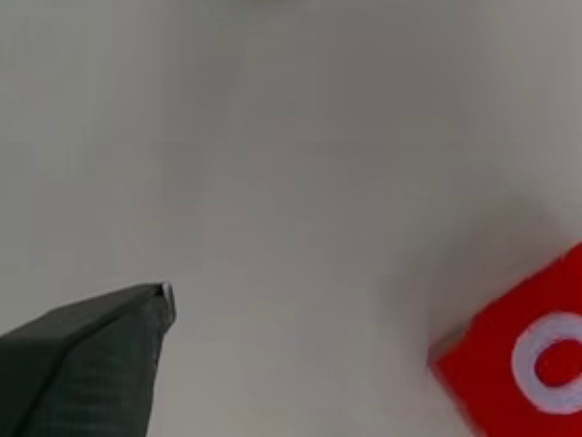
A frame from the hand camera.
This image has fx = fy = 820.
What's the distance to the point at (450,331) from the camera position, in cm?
It's about 13.9 centimeters away.

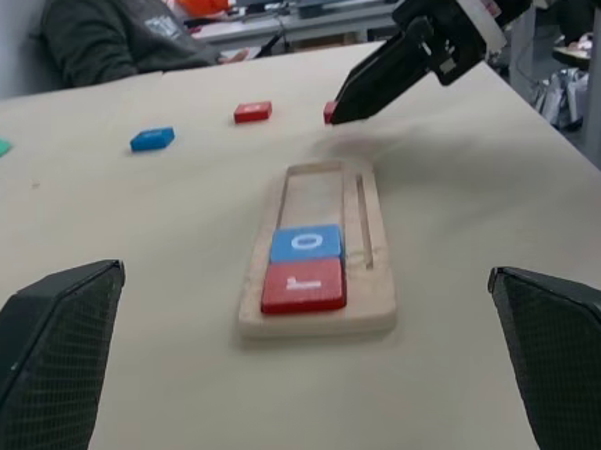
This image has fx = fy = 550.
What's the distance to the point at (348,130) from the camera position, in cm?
It's about 39.2 centimeters away.

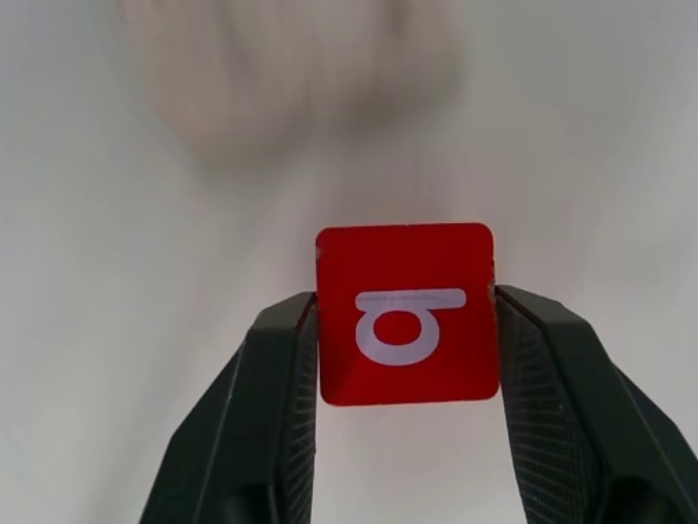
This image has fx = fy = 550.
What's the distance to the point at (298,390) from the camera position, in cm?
It's about 7.1 centimeters away.

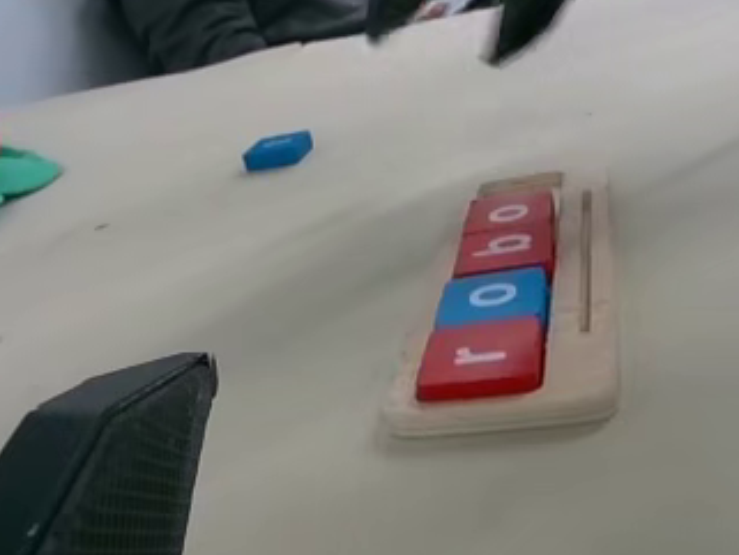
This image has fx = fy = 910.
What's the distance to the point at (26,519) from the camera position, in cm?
It's about 6.5 centimeters away.

